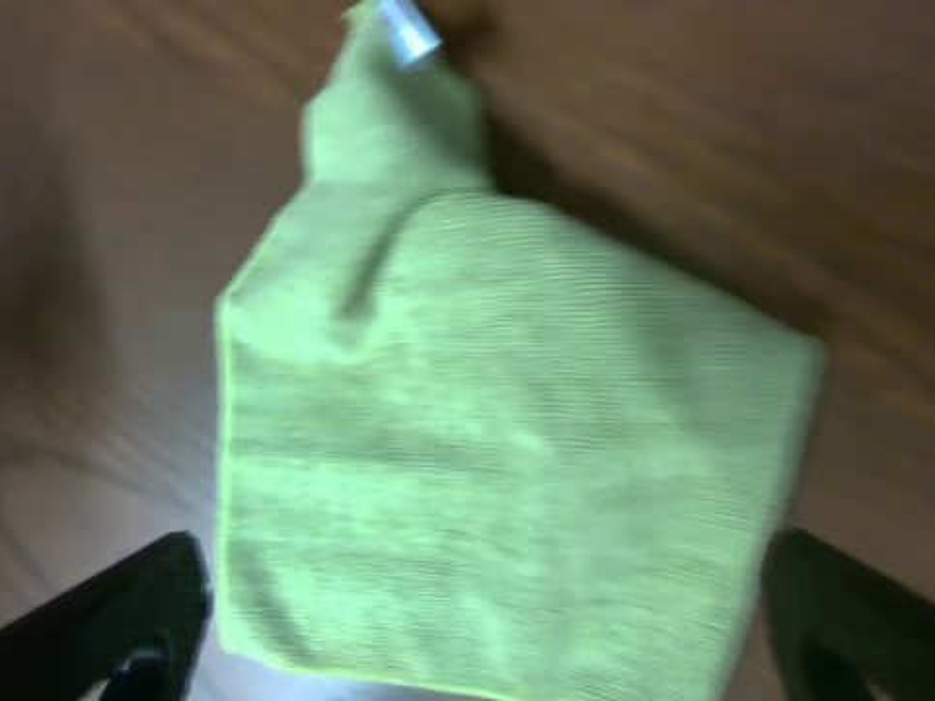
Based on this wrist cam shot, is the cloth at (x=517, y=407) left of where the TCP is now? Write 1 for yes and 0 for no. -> 0
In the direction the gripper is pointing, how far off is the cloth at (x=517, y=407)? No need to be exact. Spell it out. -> One hundred nineteen millimetres.
